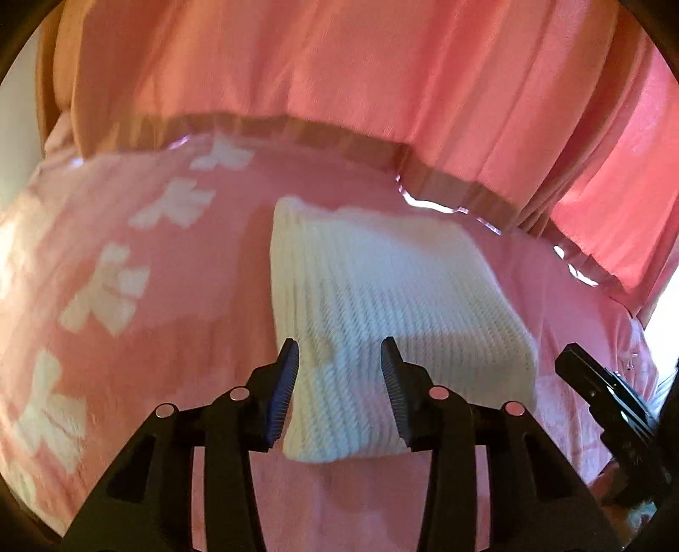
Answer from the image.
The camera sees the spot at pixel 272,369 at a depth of 3.7 in.
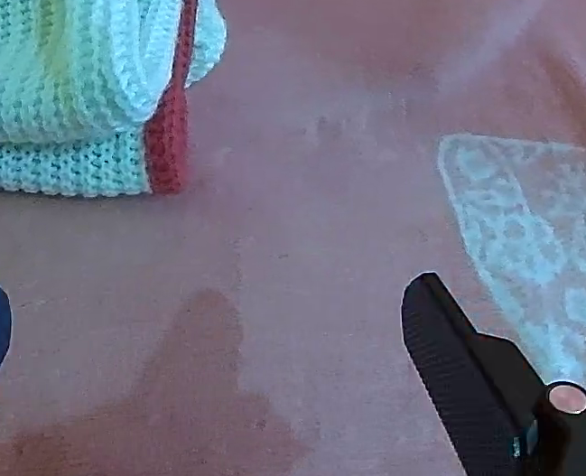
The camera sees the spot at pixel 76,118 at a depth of 5.8 in.
